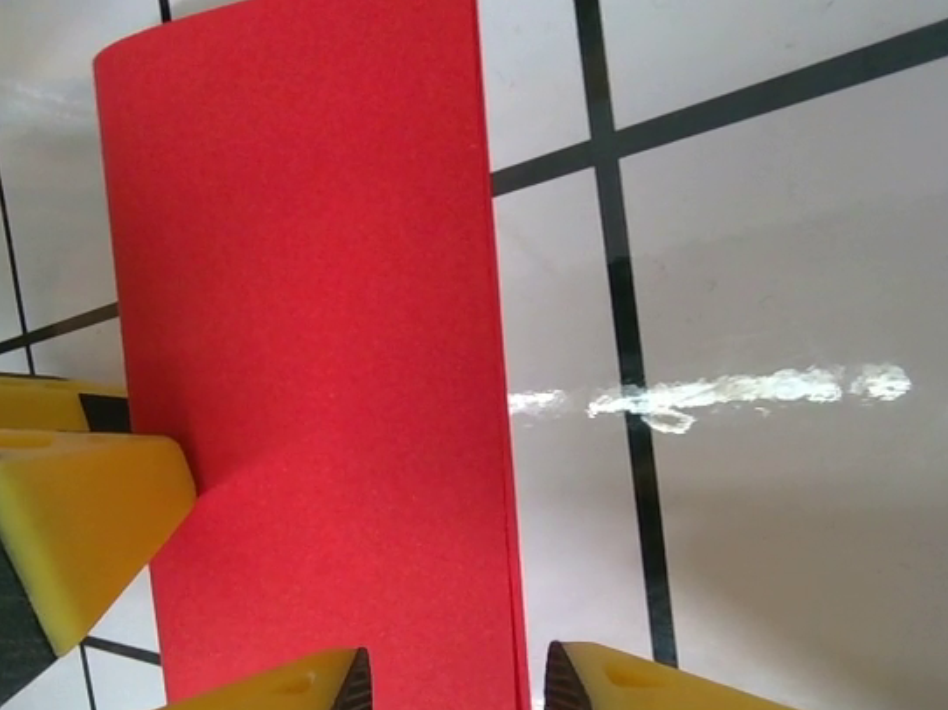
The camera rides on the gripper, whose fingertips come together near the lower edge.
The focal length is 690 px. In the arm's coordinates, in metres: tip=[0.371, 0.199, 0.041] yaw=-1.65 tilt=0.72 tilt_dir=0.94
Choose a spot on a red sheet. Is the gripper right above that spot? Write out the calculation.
Red sheet: at (294, 146)
Where the gripper would land: (564, 611)
Error right in the picture: about -0.050 m
Error up in the picture: about 0.083 m
Picture right, in the arm's axes = (cos(yaw), sin(yaw)) = (cos(-1.65), sin(-1.65)) = (-0.079, -0.997)
Picture up, in the arm's axes = (-sin(yaw), cos(yaw)) = (0.997, -0.079)
Move = error right * picture right + error up * picture up = -0.050 * (-0.079, -0.997) + 0.083 * (0.997, -0.079) = (0.087, 0.043) m
Target = tip + move = (0.371, 0.199) + (0.087, 0.043) = (0.458, 0.242) m
Length of the move = sqrt(0.087^2 + 0.043^2) = 0.097 m
Lined up (within 0.02 m)? 0.097 >= 0.02, so no
